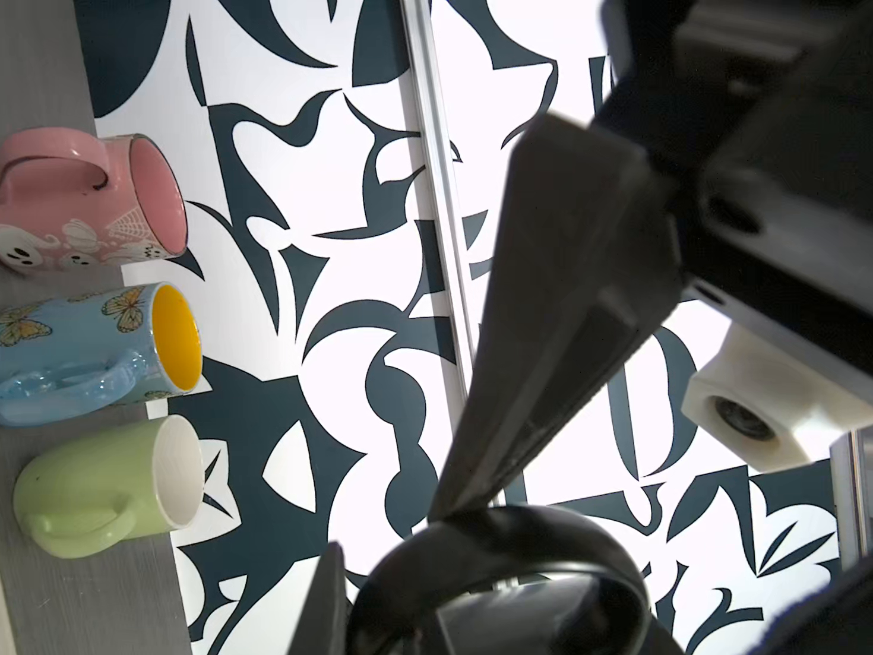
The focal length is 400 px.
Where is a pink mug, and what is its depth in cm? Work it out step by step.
Position in the image: (73, 201)
Edge pixels: (66, 128), (82, 267)
Apparent size = √((82 − 66)² + (267 − 128)²) = 140 px
True size ≈ 10.0 cm
Depth = focal length × true size ÷ apparent size = 400 × 10.0 ÷ 140 = 28.6 cm
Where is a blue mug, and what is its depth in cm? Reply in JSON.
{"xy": [78, 354], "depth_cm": 27.3}
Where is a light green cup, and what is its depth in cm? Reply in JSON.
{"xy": [109, 488], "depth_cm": 27.3}
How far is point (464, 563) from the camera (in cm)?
7.6
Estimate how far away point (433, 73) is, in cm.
50.2
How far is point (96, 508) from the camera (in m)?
0.271
